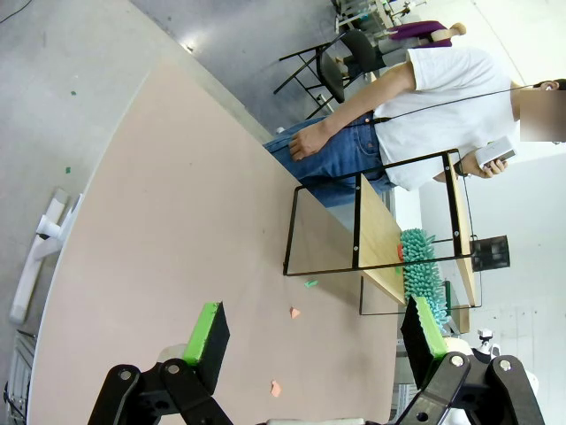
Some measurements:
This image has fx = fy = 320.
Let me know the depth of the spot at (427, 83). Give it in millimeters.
about 729 millimeters
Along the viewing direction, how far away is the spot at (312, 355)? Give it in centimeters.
about 66.8 centimeters
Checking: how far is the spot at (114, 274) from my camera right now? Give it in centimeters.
about 34.9 centimeters
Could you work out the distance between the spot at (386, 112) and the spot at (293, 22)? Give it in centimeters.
about 289.7 centimeters
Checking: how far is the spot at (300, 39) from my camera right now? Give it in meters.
about 3.138 meters
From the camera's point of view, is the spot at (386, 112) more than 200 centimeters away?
no
